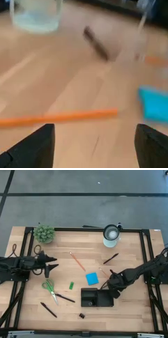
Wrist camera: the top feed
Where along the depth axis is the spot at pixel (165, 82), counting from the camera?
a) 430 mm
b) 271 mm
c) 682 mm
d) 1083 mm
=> a) 430 mm
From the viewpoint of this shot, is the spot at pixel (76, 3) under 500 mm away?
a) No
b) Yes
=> a) No
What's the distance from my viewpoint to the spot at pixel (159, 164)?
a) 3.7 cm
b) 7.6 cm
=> b) 7.6 cm
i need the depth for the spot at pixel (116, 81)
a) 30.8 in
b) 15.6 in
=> b) 15.6 in
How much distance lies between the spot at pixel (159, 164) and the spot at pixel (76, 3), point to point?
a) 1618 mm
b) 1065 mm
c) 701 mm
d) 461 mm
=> c) 701 mm
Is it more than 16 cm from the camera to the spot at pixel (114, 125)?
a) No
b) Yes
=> b) Yes
